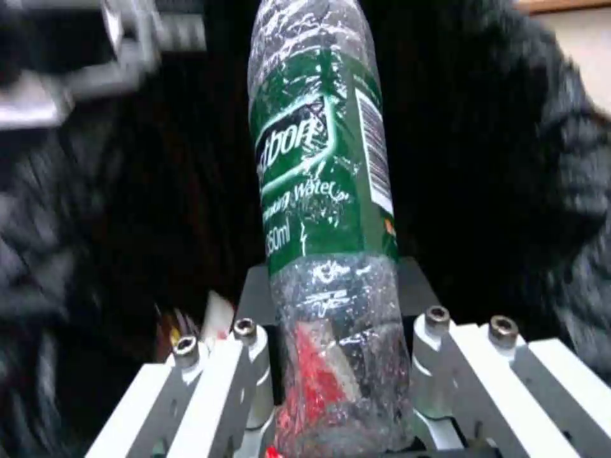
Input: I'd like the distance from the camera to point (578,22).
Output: 53.7cm
